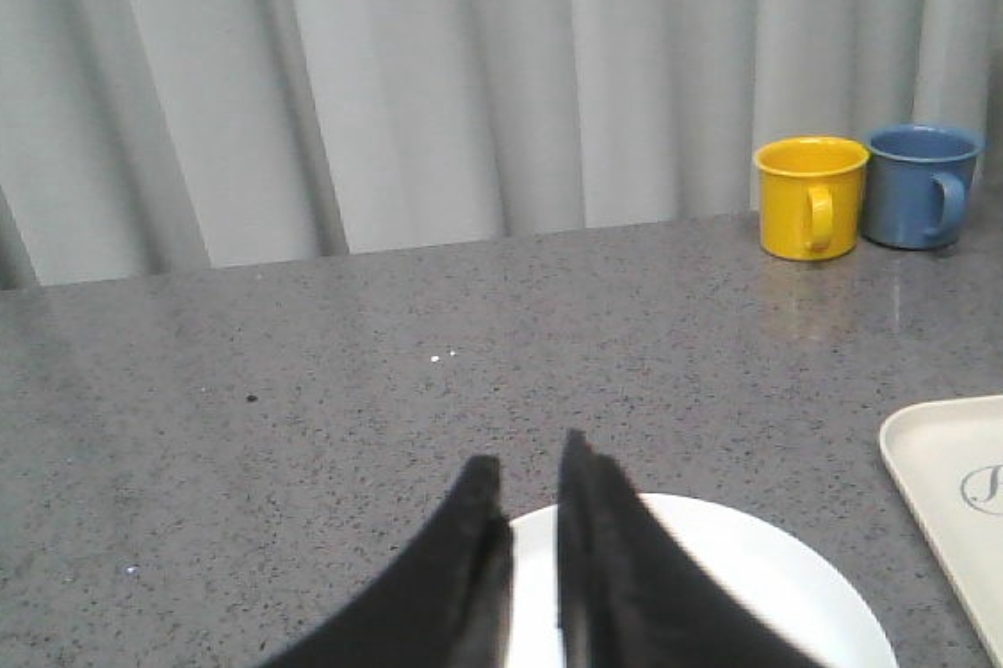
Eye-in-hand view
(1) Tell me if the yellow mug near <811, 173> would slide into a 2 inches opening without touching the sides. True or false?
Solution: False
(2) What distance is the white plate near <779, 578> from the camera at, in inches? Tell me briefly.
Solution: Seen from the camera, the white plate near <779, 578> lies at a depth of 13.9 inches.
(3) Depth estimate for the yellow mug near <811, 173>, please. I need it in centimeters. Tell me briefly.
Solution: The z-distance from the camera to the yellow mug near <811, 173> is 58.3 centimeters.
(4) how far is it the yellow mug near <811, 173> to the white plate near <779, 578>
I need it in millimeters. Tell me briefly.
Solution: distance from the yellow mug near <811, 173> to the white plate near <779, 578> is roughly 315 millimeters
